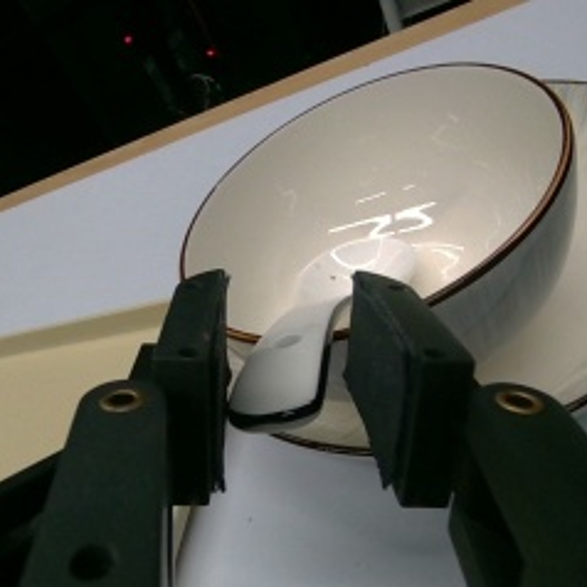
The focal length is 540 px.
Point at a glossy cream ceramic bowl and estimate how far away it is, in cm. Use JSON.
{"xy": [427, 159], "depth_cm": 18.6}
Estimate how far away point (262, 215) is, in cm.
19.7
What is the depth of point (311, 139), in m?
0.198
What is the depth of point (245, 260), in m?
0.190
